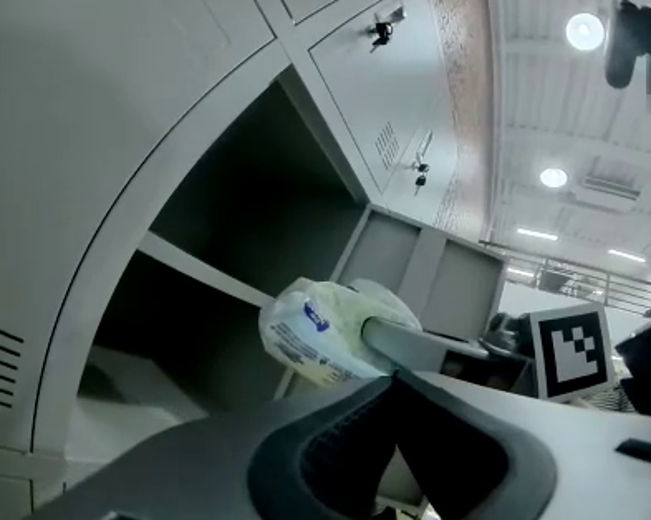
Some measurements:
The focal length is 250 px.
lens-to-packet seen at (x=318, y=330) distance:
18.4 cm
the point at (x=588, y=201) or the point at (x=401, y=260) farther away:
the point at (x=588, y=201)
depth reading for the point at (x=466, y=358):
15.1 cm
